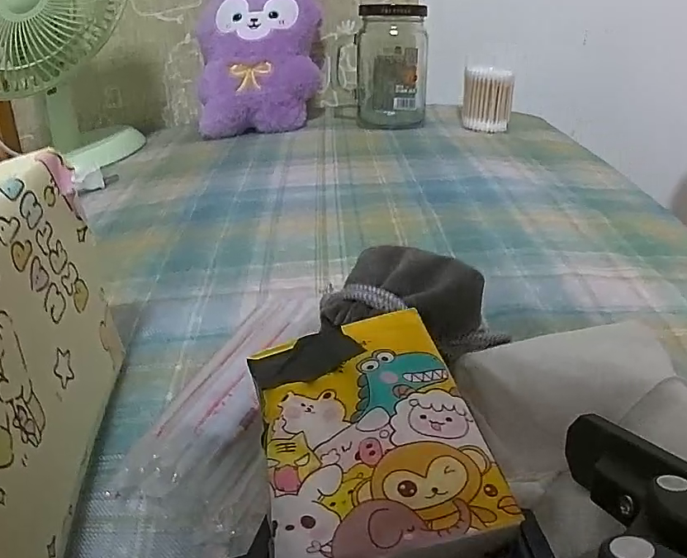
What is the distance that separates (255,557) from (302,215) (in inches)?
10.43

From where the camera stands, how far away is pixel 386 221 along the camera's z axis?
31.7 centimetres

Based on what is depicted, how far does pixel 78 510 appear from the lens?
5.55 inches

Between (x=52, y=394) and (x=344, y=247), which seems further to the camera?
(x=344, y=247)

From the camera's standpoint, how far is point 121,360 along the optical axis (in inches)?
8.02

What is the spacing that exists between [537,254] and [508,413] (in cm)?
16.3

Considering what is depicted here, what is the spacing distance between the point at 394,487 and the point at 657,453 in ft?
0.18

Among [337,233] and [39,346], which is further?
[337,233]

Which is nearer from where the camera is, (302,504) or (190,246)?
(302,504)

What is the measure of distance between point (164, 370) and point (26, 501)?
97mm

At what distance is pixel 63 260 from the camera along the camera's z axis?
0.15 meters

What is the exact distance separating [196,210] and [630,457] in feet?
1.07

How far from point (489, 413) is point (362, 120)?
457 millimetres

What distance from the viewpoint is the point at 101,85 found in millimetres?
601

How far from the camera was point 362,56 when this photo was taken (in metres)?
0.51

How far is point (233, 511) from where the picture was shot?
0.14m

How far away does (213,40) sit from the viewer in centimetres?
52.0

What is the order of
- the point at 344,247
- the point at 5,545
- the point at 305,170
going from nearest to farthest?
the point at 5,545
the point at 344,247
the point at 305,170

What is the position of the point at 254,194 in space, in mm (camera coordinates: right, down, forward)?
(-66, -65, 376)

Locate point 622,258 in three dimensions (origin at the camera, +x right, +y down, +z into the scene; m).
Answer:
(0.166, -0.018, 0.275)

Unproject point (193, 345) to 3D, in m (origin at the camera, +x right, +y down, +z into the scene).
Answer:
(-0.066, 0.027, 0.216)

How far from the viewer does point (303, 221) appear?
322 mm

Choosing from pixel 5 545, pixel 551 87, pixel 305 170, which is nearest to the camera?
pixel 5 545
